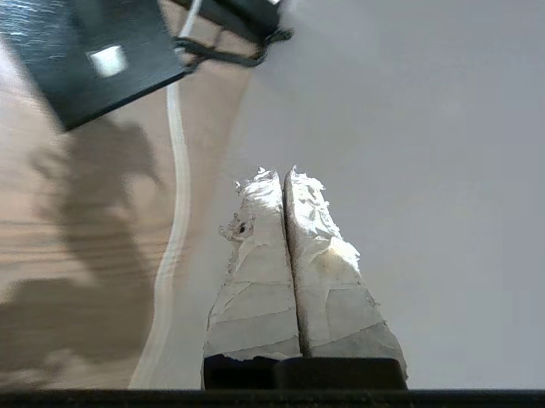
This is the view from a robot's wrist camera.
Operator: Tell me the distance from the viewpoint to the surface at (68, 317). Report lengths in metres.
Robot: 0.620 metres
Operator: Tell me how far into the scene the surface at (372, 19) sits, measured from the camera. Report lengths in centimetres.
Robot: 49.3 centimetres
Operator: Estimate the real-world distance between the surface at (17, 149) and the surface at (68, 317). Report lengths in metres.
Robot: 0.305 metres
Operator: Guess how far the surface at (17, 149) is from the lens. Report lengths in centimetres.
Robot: 49.2 centimetres
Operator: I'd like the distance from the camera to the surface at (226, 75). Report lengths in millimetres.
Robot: 663 millimetres
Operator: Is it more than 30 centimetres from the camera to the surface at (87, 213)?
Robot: yes
